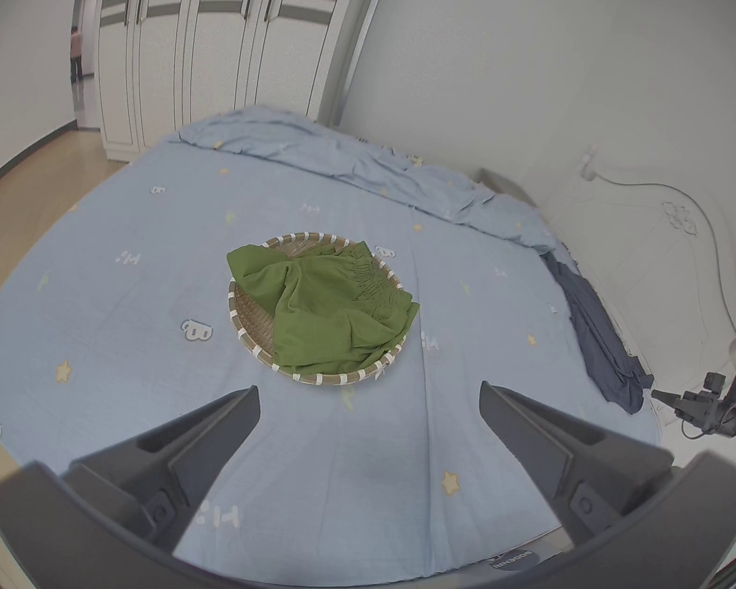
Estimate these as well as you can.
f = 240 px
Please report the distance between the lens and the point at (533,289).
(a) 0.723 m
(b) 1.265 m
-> (a)
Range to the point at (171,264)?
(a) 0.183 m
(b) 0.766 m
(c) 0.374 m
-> (c)
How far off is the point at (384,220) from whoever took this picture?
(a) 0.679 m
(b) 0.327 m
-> (a)
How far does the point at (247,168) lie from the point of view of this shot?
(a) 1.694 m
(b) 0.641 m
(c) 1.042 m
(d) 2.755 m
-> (b)
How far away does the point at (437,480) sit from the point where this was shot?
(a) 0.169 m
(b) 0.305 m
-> (b)
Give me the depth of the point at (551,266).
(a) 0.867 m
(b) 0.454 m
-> (a)
